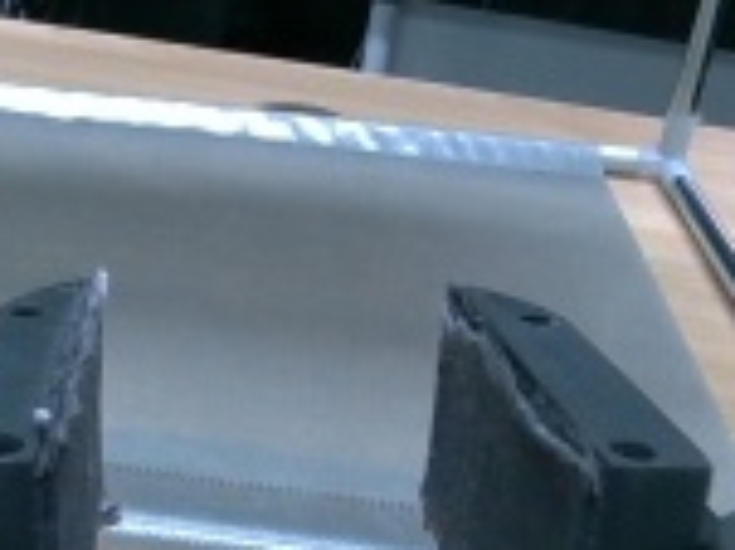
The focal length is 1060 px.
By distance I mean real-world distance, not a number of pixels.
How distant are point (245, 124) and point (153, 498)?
246mm

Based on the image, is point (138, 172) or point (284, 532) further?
point (138, 172)

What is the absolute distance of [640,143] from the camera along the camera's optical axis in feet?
1.664

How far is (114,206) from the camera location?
37.6 centimetres

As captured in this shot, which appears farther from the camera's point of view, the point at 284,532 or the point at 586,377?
the point at 284,532

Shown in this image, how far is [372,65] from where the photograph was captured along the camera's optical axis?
67.23 inches

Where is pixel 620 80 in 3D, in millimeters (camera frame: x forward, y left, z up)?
(1695, -367, 289)

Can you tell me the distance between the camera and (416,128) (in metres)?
0.469

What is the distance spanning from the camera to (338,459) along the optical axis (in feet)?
0.883

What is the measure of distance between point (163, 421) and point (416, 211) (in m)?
0.165

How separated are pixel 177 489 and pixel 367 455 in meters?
0.051

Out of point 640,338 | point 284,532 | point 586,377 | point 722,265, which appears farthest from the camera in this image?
point 722,265

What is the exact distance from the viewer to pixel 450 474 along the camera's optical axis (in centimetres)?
11.2

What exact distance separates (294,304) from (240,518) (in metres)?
0.102

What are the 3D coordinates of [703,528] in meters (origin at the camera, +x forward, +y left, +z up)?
(0.079, -0.023, -0.018)

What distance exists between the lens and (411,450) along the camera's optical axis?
0.913ft

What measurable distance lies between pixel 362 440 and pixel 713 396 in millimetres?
109

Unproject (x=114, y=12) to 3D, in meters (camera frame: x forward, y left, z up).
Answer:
(1.884, 0.458, 0.473)

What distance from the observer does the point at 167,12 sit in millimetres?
1762

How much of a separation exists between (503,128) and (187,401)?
0.261 meters

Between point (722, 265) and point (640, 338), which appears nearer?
point (640, 338)

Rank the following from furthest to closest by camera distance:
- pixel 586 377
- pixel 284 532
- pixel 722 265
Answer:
pixel 722 265 → pixel 284 532 → pixel 586 377

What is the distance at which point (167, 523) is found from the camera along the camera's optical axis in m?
0.238
